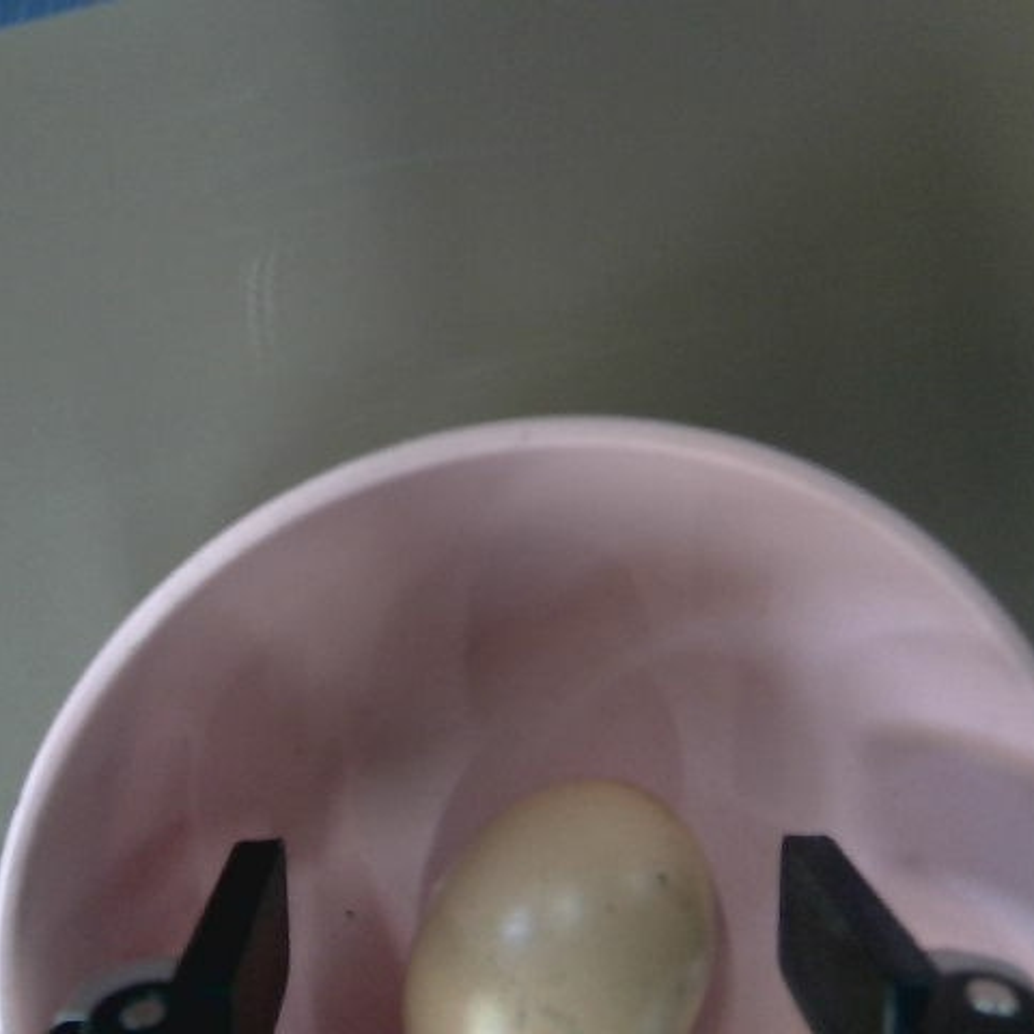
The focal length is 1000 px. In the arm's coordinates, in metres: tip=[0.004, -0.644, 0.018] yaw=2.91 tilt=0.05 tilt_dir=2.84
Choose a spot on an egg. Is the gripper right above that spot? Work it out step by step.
Egg: pixel (567, 927)
Spot straight below the gripper: (528, 878)
Offset right in the image ≈ 0.003 m
Offset up in the image ≈ 0.001 m
Image right, in the arm's axes = (cos(yaw), sin(yaw)) = (cos(2.91), sin(2.91)) = (-0.973, 0.230)
Image up, in the arm's axes = (-sin(yaw), cos(yaw)) = (-0.230, -0.973)
Move = offset right · image right + offset up · image up = 0.003 · (-0.973, 0.230) + 0.001 · (-0.230, -0.973) = (-0.003, 0.000) m
New position = tip + move = (0.004, -0.644) + (-0.003, 0.000) = (0.001, -0.644) m
Length of the move = √((-0.003)² + 0.000²) = 0.003 m
Lined up (within 0.02 m)? 0.003 < 0.02, so yes
